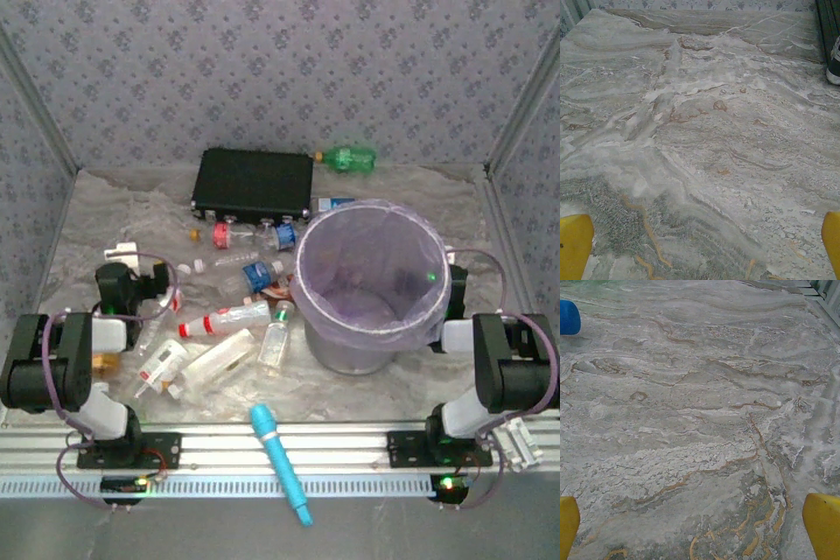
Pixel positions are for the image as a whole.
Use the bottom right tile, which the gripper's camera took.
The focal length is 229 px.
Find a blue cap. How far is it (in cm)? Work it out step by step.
Pixel: (561, 316)
Edge pixels: (561, 299), (561, 334)
Size in the image = 334 - 299 = 35 px
Physical size ~ 3.1 cm
Depth = focal length * physical size / size in the image = 229 * 3.1 / 35 = 20.3 cm
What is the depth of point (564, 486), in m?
0.15
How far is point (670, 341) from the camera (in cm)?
24.9
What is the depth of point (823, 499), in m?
0.08
